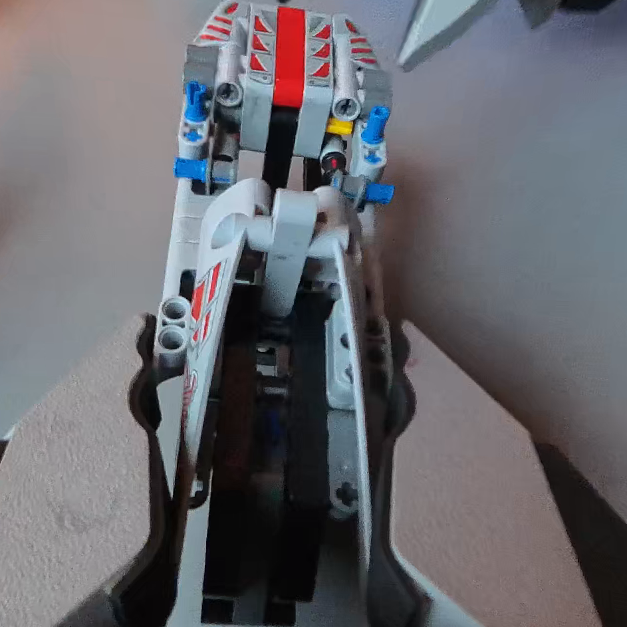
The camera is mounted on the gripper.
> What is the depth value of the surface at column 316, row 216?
4.8 inches
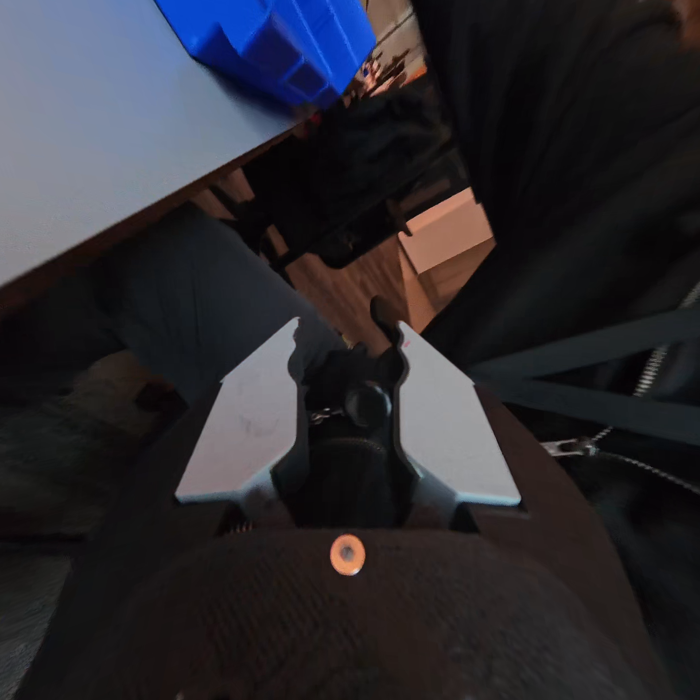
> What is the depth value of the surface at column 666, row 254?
7.0 inches
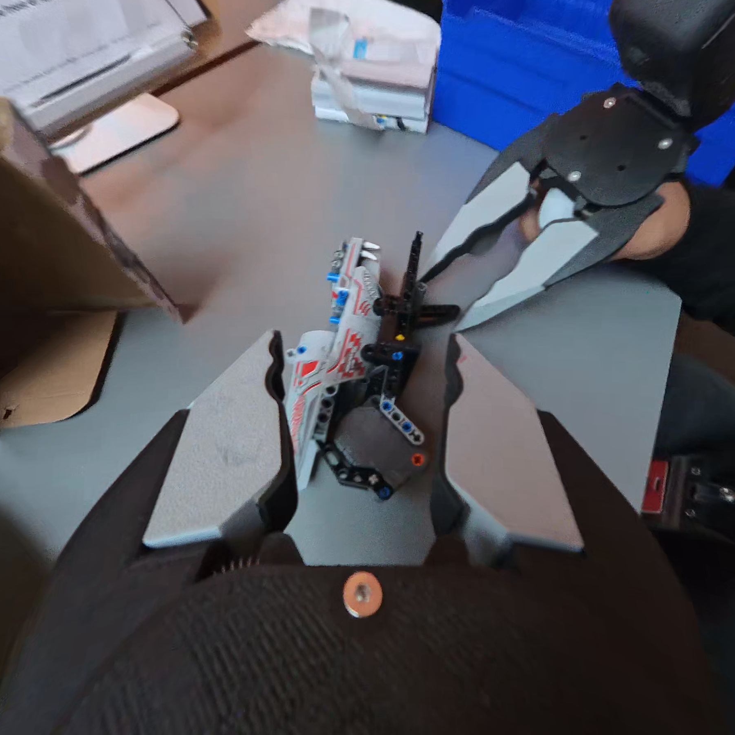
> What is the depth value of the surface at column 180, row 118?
14.2 inches
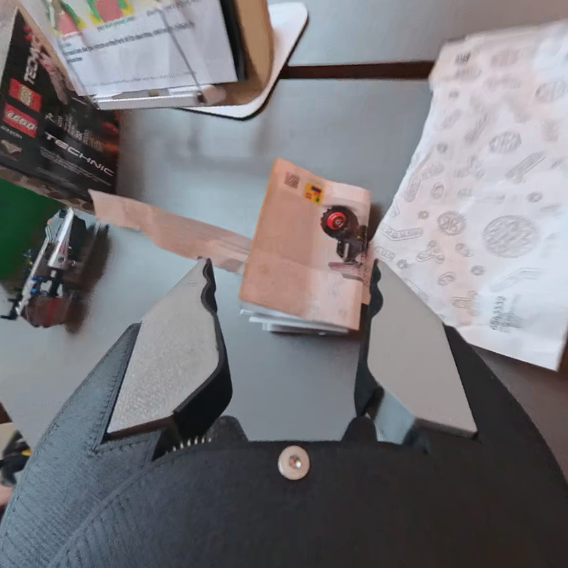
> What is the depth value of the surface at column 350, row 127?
10.7 inches
